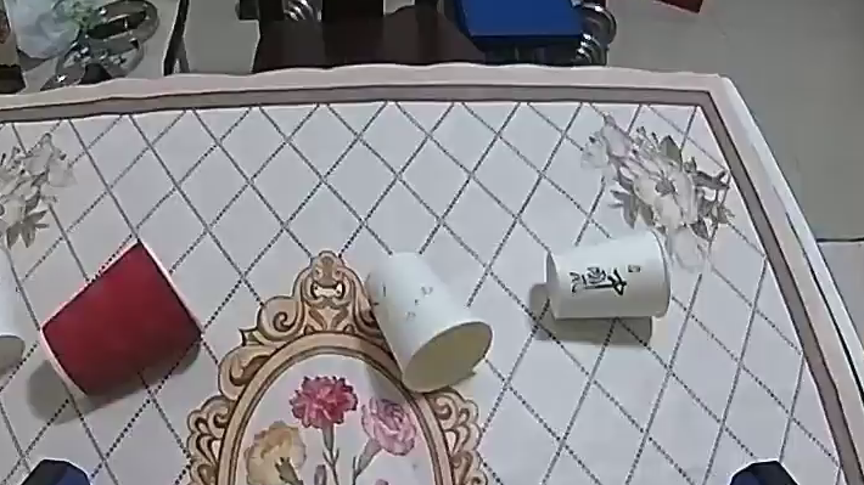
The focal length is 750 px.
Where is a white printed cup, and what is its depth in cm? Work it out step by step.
Pixel: (431, 334)
Edges: (370, 275), (467, 376)
Span in pixels = √((467 - 370)² + (376 - 275)²) = 140 px
Real span ≈ 10.4 cm
Distance from the camera = focal length · real span / span in pixels = 750 · 10.4 / 140 = 55.7 cm
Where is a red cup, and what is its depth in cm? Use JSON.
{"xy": [127, 323], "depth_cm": 50.9}
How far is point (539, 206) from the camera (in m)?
0.68
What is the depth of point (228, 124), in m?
0.72
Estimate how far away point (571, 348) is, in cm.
58.7
